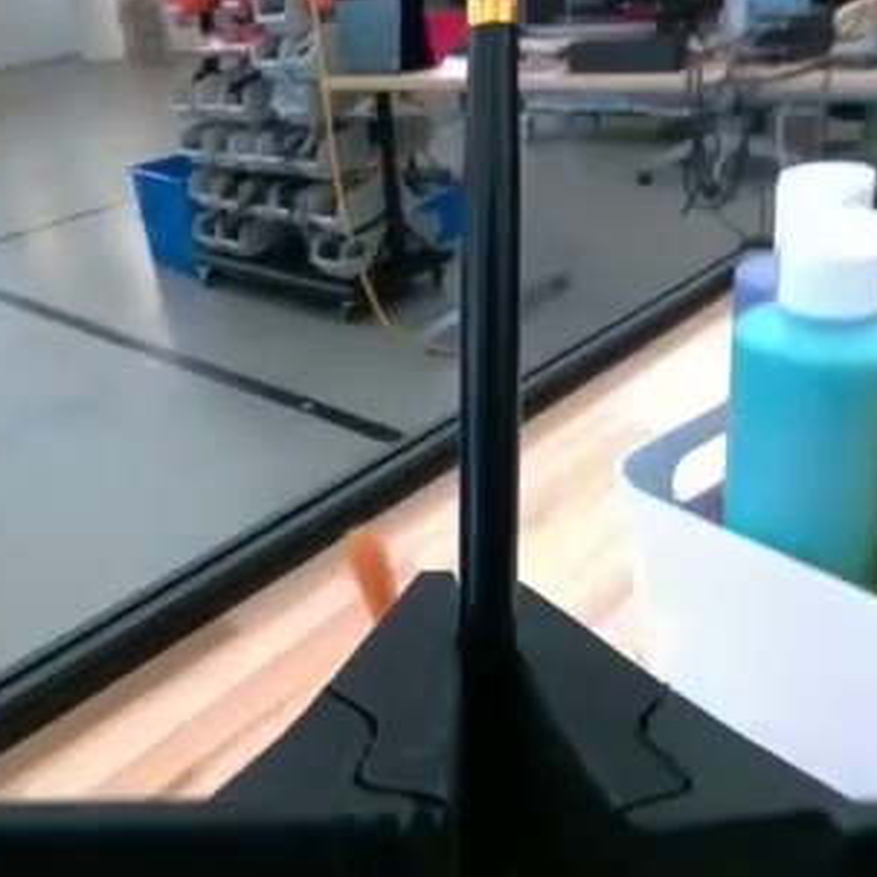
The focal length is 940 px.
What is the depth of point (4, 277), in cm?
406.7
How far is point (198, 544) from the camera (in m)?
2.051
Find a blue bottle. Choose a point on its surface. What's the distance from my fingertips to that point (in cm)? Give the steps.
Where the fingertips would meet: pixel (472, 626), depth ≈ 11.0 cm
Blue bottle: pixel (826, 347), depth ≈ 24.0 cm
Ahead = object depth - fingertip depth = 24.0 - 11.0 = 13.0 cm
Right of the fingertips ≈ 10.3 cm
Down from the fingertips ≈ -4.8 cm
Straight-line distance = sqrt(ahead^2 + right^2 + down^2) = sqrt(13.0^2 + 10.3^2 + (-4.8)^2) = 17.3 cm
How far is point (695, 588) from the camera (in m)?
0.293
